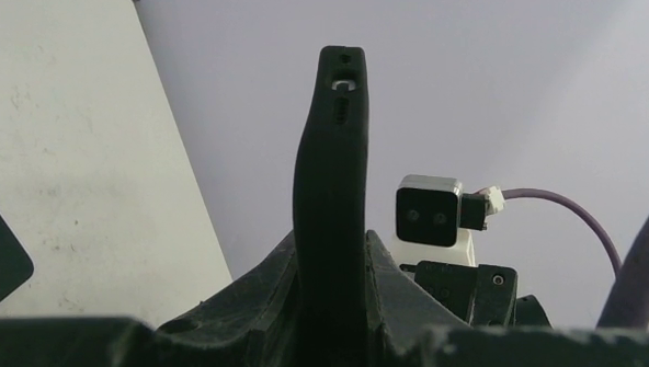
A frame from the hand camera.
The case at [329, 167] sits 80mm from the camera.
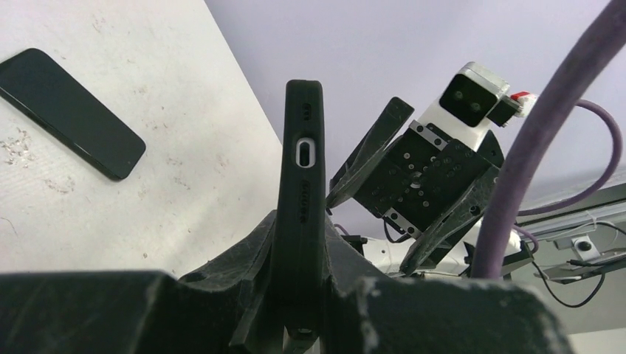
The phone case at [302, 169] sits 87mm from the camera.
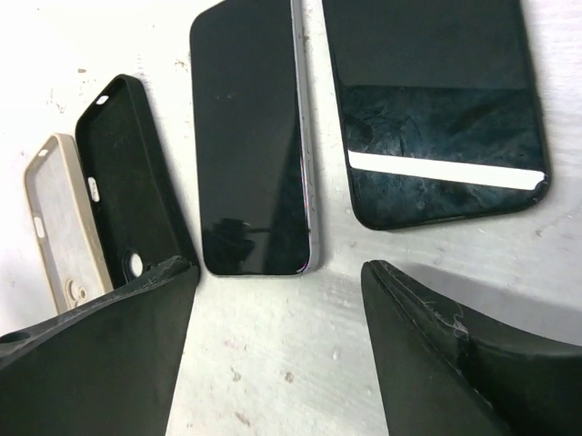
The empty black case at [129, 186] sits 263mm from the camera.
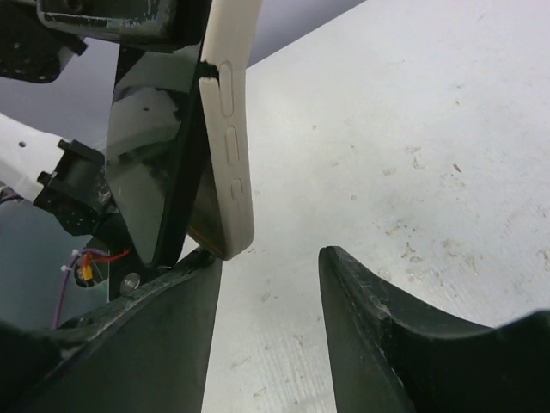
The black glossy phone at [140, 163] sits 118mm from the camera.
